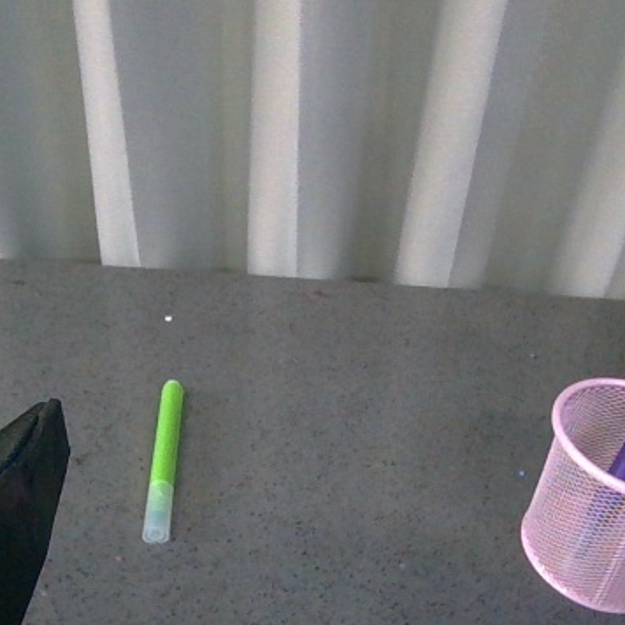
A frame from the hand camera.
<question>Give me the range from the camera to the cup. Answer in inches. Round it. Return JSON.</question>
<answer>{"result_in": 14}</answer>
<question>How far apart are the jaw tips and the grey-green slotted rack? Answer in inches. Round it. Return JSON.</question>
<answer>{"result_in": null}</answer>
